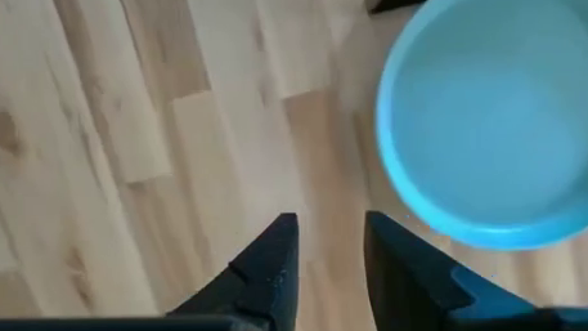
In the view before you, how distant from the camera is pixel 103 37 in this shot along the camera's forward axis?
28.2 centimetres

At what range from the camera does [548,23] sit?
271 mm

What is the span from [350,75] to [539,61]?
0.126m

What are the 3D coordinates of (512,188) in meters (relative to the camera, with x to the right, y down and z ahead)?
(0.154, 0.016, 0.293)

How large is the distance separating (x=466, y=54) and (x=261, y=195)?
16.9cm

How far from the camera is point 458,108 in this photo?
28.4 centimetres

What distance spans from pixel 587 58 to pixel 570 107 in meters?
0.033

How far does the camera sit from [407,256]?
79 mm

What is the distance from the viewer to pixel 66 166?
0.986 ft

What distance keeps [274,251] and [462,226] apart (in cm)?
24.7

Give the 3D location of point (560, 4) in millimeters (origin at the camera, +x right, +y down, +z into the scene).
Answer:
(172, -104, 267)

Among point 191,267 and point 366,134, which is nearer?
point 366,134

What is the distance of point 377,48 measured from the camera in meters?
0.279

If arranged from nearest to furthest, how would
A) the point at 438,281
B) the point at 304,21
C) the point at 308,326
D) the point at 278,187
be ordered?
the point at 438,281, the point at 304,21, the point at 278,187, the point at 308,326

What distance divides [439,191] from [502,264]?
76mm

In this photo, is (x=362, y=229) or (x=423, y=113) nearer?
(x=423, y=113)

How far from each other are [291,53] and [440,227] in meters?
0.155

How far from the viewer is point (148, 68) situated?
0.937ft

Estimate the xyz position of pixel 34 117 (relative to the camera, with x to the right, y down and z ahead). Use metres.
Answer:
(-0.184, -0.034, 0.294)

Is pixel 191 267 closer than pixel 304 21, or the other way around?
pixel 304 21

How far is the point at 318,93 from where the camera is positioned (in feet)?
0.939

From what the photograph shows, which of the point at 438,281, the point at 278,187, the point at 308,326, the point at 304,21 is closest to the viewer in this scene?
the point at 438,281

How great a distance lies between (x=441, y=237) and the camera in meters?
0.305
